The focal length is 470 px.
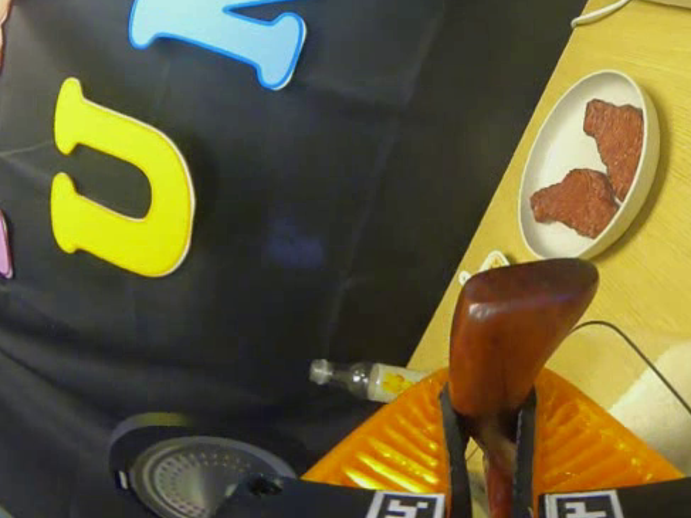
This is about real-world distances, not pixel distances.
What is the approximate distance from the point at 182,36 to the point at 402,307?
646mm

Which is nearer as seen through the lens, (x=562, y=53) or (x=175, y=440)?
(x=175, y=440)

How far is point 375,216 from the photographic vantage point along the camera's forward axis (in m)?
0.74

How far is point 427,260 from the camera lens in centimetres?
77.6

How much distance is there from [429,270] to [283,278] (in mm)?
259

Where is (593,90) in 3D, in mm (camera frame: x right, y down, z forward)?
(246, -192, 379)

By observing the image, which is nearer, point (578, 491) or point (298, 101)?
point (578, 491)

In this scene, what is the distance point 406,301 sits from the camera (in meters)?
0.82

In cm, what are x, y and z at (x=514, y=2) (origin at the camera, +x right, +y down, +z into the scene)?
(22.8, -42.8, 53.5)

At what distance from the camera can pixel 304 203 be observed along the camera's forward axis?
2.425ft

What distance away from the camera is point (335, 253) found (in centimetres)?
78.1

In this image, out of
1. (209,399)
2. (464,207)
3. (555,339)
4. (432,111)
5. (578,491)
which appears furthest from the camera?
(209,399)

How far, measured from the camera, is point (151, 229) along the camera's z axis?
0.77 m

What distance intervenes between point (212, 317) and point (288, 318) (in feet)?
0.51

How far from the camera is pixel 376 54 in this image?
1.986 ft

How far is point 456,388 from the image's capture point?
0.11 meters

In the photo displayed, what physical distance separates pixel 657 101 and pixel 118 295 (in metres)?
0.96

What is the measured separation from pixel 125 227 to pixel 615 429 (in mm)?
840

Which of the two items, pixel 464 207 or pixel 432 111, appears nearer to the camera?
pixel 432 111

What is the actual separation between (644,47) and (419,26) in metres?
0.34

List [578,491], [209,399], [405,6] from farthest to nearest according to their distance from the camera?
1. [209,399]
2. [405,6]
3. [578,491]

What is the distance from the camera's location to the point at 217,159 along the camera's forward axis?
714mm

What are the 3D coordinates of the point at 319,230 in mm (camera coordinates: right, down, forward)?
(-43, -52, 762)
